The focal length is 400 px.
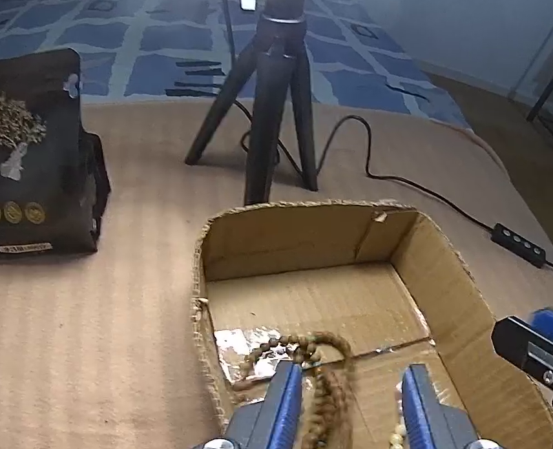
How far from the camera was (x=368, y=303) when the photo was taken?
0.283 metres

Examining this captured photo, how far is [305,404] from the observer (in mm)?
221

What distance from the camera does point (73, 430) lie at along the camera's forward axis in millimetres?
188

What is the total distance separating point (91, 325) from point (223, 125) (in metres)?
0.254

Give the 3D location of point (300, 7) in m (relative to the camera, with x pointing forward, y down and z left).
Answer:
(0.225, -0.137, -0.009)

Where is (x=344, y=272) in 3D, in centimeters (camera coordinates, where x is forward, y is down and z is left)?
(30.0, 3.6, -5.1)

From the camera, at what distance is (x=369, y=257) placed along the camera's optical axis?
305mm

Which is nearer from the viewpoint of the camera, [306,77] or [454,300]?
[454,300]

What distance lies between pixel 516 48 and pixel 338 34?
138.4 centimetres

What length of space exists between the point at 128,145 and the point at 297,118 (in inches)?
6.73

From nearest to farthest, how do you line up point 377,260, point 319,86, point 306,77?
point 306,77 < point 377,260 < point 319,86

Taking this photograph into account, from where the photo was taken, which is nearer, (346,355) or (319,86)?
(346,355)

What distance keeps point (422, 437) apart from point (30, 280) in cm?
27.4

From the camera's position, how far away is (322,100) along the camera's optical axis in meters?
0.522

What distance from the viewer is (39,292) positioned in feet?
0.802

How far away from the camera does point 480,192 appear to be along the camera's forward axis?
0.440 meters

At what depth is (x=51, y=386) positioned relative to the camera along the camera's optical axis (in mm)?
203

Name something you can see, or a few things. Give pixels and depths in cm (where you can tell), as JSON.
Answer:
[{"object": "brown wooden bead necklace", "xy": [325, 415]}, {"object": "shallow cardboard box", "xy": [462, 279], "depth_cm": 24.7}, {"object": "ring-light tripod", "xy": [274, 112]}, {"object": "cream pearl bracelet", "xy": [399, 448]}]
